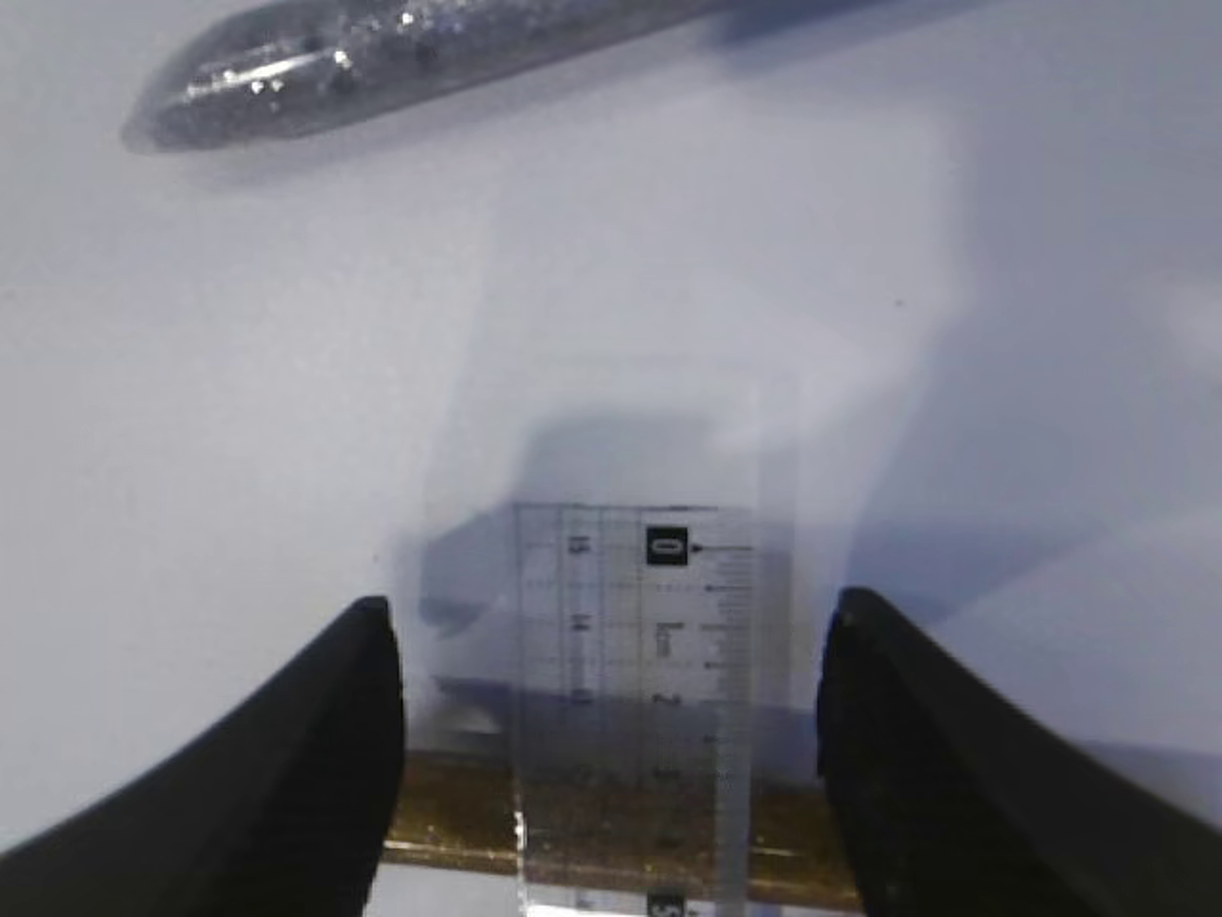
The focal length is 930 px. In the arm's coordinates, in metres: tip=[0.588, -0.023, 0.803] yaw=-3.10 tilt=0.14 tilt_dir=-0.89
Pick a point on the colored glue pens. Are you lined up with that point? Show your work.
Colored glue pens: at (575, 812)
Where the gripper would land: (605, 618)
Gap right in the image ≈ -0.004 m
Gap up in the image ≈ -0.026 m
Image right, in the arm's axes = (cos(yaw), sin(yaw)) = (cos(-3.10), sin(-3.10)) = (-0.999, -0.042)
Image up, in the arm's axes = (-sin(yaw), cos(yaw)) = (0.042, -0.999)
Move = gap right × image right + gap up × image up = -0.004 × (-0.999, -0.042) + (-0.026) × (0.042, -0.999) = (0.003, 0.026) m
Target = tip + move = (0.588, -0.023) + (0.003, 0.026) = (0.591, 0.003) m
Distance to move = √(0.003² + 0.026²) = 0.026 m
Lined up (within 0.02 m)? 0.026 ≥ 0.02, so no
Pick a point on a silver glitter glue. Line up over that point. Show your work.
Silver glitter glue: at (403, 58)
Where the gripper would land: (605, 618)
Gap right in the image ≈ -0.023 m
Gap up in the image ≈ 0.067 m
Image right, in the arm's axes = (cos(yaw), sin(yaw)) = (cos(-3.10), sin(-3.10)) = (-0.999, -0.042)
Image up, in the arm's axes = (-sin(yaw), cos(yaw)) = (0.042, -0.999)
Move = gap right × image right + gap up × image up = -0.023 × (-0.999, -0.042) + 0.067 × (0.042, -0.999) = (0.026, -0.066) m
Target = tip + move = (0.588, -0.023) + (0.026, -0.066) = (0.614, -0.089) m
Distance to move = √(0.026² + (-0.066)²) = 0.071 m
Lined up before the move (within 0.02 m)? 0.071 ≥ 0.02, so no
